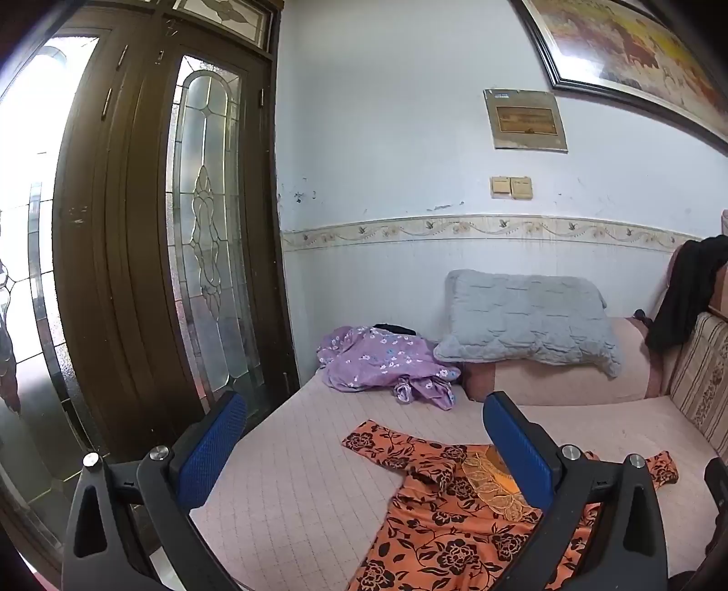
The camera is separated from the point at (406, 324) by 120.2 centimetres.
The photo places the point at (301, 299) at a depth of 139.1 centimetres.
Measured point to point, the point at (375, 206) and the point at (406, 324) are 52.6 centimetres apart.
